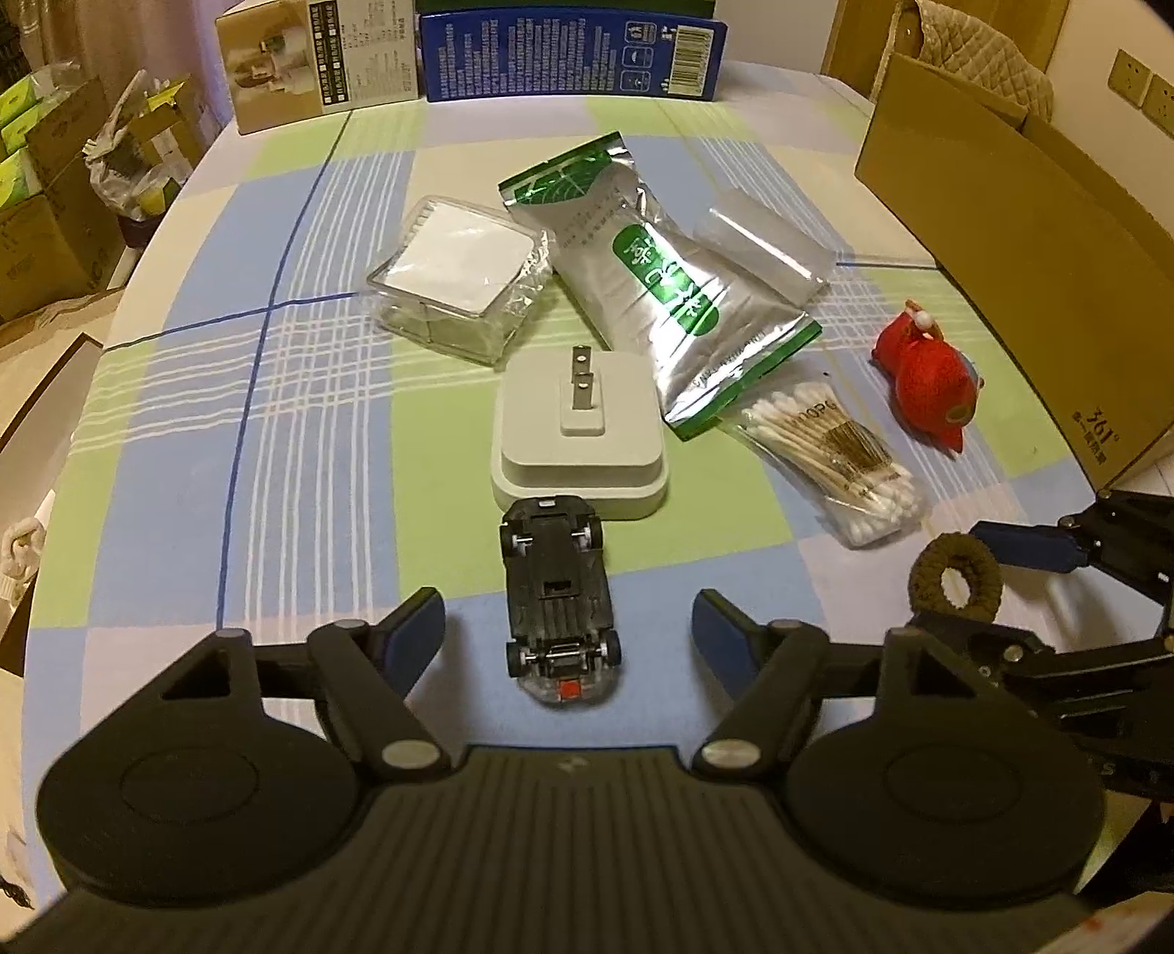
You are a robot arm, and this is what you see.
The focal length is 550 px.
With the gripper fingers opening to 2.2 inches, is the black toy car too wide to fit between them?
no
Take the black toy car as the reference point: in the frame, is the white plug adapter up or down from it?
up
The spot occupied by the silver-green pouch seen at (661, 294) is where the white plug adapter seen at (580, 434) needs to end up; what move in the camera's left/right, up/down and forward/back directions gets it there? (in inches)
right 1.4 inches, then up 2.5 inches, then forward 1.7 inches
